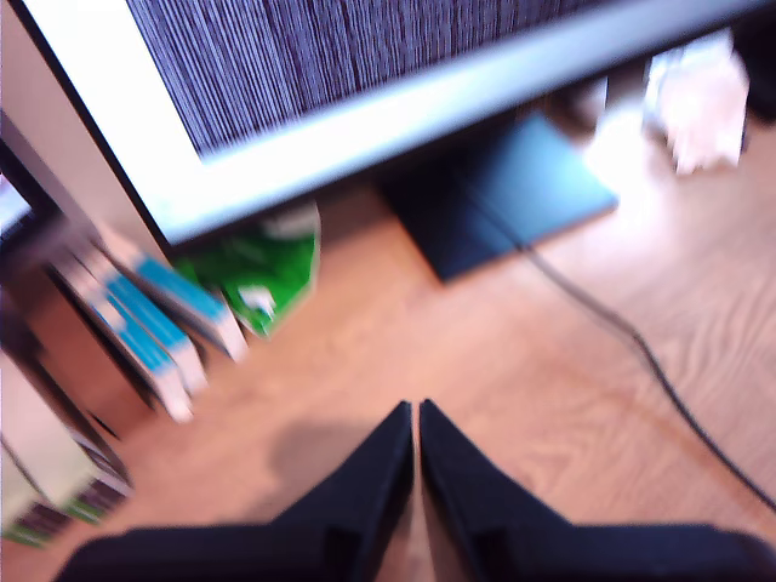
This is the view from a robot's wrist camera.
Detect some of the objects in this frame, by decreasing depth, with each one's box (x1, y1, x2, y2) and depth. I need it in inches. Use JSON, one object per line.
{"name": "white crumpled tissue", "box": [645, 30, 749, 175], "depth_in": 20.3}
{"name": "green plastic bag", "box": [176, 227, 319, 336], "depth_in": 18.7}
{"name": "computer monitor", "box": [0, 138, 63, 283], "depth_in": 13.8}
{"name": "computer monitor", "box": [11, 0, 774, 256], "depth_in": 12.2}

